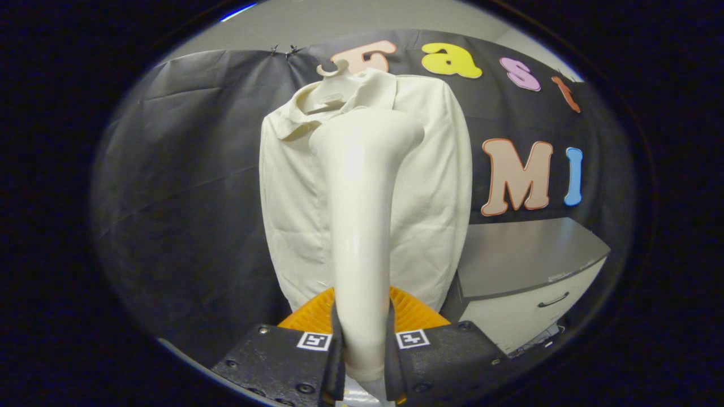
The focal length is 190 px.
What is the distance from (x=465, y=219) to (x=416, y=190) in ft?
0.27

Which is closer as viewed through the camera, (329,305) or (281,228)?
(329,305)

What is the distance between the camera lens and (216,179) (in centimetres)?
38.2

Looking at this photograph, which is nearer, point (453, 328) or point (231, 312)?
point (453, 328)

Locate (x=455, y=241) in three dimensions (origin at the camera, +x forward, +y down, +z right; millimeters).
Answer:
(235, 49, 124)

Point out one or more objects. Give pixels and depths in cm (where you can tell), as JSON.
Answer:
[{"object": "collar", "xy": [317, 113], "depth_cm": 24.7}, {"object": "pale hanger", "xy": [331, 70]}, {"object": "white garment steamer", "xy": [362, 226]}, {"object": "cream shirt", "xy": [430, 186], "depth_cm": 22.2}, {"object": "black cloth wall", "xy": [186, 186]}, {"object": "grey-topped white cabinet", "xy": [526, 271]}]

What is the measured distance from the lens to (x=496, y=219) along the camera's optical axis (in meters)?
0.56

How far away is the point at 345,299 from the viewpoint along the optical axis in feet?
0.29

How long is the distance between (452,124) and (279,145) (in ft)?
0.94

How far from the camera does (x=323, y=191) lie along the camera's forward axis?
0.905 feet

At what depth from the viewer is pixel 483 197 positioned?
545mm

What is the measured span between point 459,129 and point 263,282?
25.26 inches

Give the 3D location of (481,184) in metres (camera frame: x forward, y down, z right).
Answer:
(0.533, -0.101, 0.384)

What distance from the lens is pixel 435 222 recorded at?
231mm

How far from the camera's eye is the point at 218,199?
0.39 m

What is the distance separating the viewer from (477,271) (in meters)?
0.29

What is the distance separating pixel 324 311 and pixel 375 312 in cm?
3.2

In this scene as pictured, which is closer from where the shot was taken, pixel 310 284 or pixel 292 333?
pixel 292 333
